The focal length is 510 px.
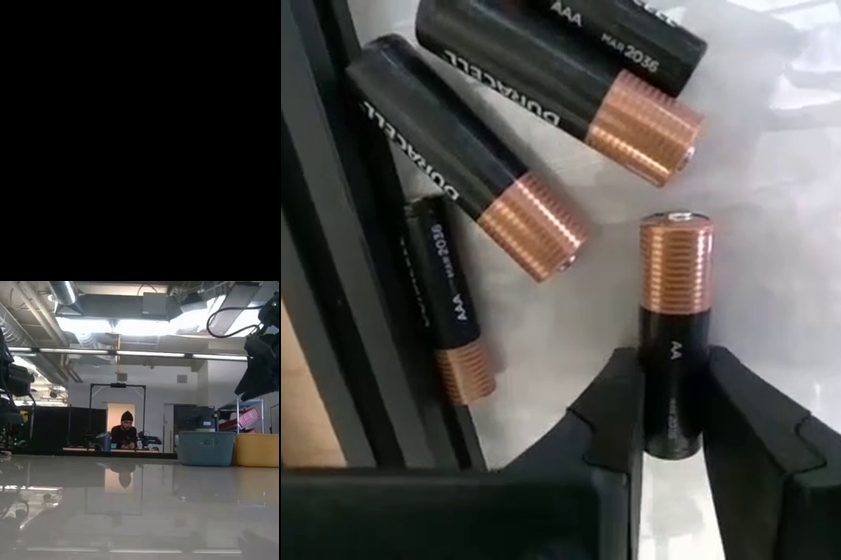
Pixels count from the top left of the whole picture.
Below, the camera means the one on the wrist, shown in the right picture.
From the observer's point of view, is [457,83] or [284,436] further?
[284,436]

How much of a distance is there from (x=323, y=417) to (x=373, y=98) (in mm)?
74

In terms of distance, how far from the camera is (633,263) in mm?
95

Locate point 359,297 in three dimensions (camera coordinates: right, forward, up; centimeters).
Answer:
(-3.3, 8.7, -0.3)

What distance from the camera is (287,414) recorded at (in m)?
0.121

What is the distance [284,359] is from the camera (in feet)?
0.378

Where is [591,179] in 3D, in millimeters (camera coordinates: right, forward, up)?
(6, 90, 18)

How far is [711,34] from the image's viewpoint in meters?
0.079

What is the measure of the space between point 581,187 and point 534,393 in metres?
0.046

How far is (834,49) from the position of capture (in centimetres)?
7.5

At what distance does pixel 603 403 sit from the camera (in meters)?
0.077

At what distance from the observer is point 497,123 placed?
0.298 feet

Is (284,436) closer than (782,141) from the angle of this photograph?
No

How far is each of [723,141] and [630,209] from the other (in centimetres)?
2.0

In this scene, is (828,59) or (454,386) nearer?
(828,59)

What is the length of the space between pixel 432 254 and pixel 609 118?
0.039m

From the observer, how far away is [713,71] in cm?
8.0
